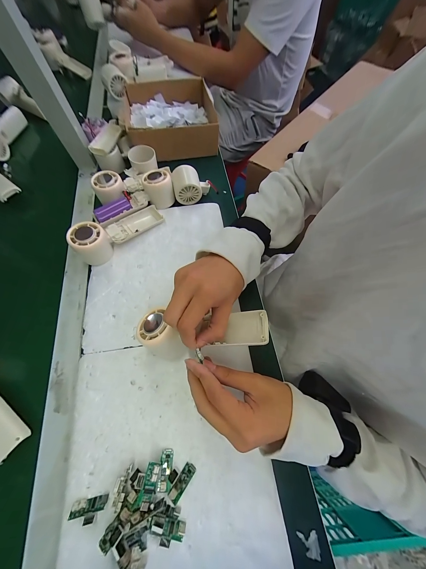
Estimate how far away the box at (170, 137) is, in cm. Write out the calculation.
Endpoints: (124, 118), (217, 118)
Physical span ≈ 22.9 cm
Span in pixels = 217 - 124 = 93 px
Focal length ≈ 200 px
Distance = focal length · physical span / span in pixels = 200 · 22.9 / 93 = 49.2 cm
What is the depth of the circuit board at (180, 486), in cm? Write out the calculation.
Endpoints: (192, 463), (170, 501)
Physical span ≈ 5.1 cm
Span in pixels = √((192 - 170)² + (501 - 463)²) = 44 px
Distance = focal length · physical span / span in pixels = 200 · 5.1 / 44 = 23.2 cm
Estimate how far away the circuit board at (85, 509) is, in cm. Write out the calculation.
Endpoints: (67, 520), (108, 493)
Physical span ≈ 5.4 cm
Span in pixels = √((108 - 67)² + (520 - 493)²) = 49 px
Distance = focal length · physical span / span in pixels = 200 · 5.4 / 49 = 22.0 cm
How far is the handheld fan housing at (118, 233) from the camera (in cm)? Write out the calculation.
Endpoints: (81, 258), (154, 205)
Physical span ≈ 16.3 cm
Span in pixels = √((154 - 81)² + (258 - 205)²) = 90 px
Distance = focal length · physical span / span in pixels = 200 · 16.3 / 90 = 36.2 cm
